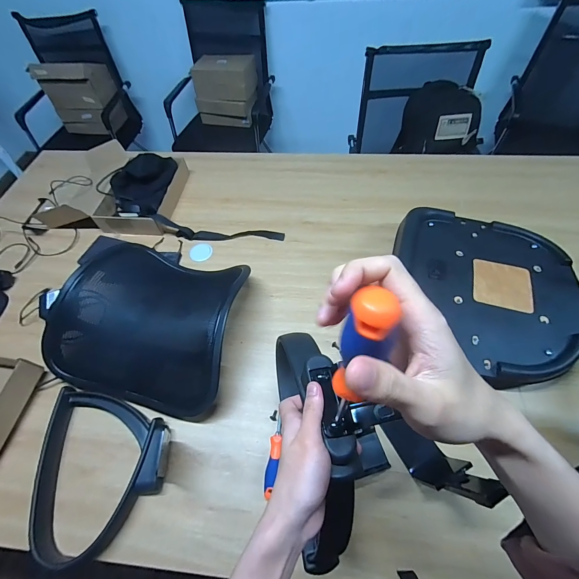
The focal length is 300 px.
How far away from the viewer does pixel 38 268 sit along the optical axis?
90.2 cm

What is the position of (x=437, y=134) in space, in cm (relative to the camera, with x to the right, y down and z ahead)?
(59.3, -62.2, 119.2)

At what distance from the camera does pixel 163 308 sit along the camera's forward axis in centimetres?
74.9

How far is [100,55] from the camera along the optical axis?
6.157 ft

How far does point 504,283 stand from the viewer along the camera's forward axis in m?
0.693

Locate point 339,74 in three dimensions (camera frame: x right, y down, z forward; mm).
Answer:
(344, -1479, 2045)

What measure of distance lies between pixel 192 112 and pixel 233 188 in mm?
1179

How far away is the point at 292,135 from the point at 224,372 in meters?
2.133

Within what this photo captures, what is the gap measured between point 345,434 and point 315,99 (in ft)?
7.901

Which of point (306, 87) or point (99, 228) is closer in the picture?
point (99, 228)

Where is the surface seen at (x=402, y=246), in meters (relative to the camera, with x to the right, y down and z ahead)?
(0.282, -0.107, 0.741)

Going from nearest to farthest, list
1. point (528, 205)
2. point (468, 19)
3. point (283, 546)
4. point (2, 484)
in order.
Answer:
point (283, 546)
point (2, 484)
point (528, 205)
point (468, 19)

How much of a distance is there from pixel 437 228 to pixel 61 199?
1243mm

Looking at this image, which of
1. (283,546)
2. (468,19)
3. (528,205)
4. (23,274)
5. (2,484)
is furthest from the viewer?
(468,19)

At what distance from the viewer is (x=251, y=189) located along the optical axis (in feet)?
3.595

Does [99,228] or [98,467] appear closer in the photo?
[98,467]

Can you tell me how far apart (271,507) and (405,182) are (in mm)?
1058

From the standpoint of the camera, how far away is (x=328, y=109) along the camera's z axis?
220.2cm

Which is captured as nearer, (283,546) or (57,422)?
(283,546)

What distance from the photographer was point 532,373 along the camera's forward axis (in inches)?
23.19

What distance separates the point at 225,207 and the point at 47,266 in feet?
1.873

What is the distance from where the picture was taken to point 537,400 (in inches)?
25.37

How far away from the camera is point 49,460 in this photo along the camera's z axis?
59.8 centimetres
